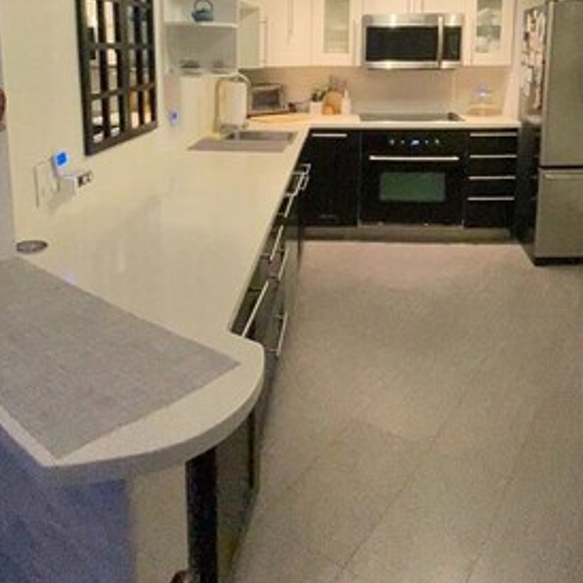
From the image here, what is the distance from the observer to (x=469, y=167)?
4.50m

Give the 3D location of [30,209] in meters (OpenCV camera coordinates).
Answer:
(-0.83, -0.27, 1.81)

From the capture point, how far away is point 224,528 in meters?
1.61

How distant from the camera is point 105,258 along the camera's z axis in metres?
1.73

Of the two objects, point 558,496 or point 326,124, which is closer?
point 558,496

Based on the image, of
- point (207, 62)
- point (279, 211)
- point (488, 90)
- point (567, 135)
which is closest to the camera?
point (279, 211)

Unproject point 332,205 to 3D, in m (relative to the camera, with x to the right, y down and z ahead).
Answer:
(0.31, -0.72, 4.59)

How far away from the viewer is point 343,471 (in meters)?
2.32

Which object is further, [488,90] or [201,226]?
[488,90]

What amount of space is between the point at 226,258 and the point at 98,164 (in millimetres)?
859

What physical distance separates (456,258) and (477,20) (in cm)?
191

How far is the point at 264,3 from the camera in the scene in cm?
417

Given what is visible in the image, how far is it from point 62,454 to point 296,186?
88.3 inches

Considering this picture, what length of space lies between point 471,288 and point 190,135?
2.00 m

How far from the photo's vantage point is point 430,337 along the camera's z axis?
3274 millimetres

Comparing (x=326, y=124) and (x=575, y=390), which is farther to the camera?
(x=326, y=124)

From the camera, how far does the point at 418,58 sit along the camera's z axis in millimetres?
4379

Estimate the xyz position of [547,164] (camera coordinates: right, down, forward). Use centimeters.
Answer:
(173, -91, 406)

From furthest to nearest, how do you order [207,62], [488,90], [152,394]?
[488,90] → [207,62] → [152,394]

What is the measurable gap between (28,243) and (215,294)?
68cm

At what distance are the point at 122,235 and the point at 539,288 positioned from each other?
114 inches

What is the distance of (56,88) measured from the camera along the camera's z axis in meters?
1.84

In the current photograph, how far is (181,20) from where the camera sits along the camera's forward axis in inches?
111
